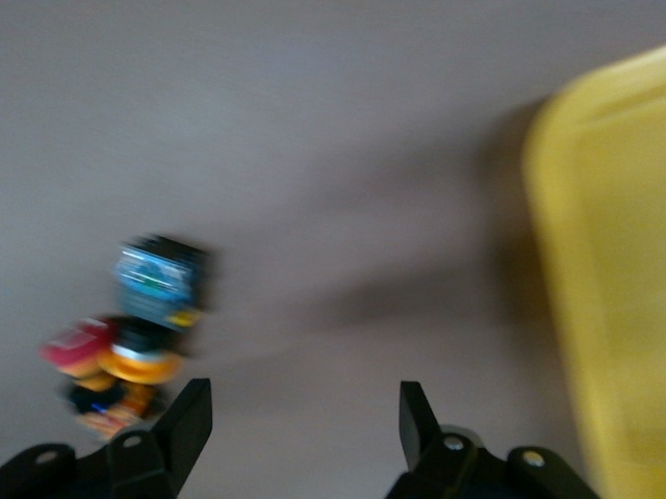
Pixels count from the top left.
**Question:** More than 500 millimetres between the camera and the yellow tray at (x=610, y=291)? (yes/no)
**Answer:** no

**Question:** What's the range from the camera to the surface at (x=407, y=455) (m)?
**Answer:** It's 0.14 metres away.

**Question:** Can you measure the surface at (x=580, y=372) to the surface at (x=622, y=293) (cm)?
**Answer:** 5 centimetres

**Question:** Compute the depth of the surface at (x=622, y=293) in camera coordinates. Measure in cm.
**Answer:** 22 centimetres from the camera.

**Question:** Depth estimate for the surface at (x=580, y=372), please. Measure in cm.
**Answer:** About 21 centimetres.

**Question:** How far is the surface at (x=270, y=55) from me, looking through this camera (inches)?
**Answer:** Depth: 8 inches.

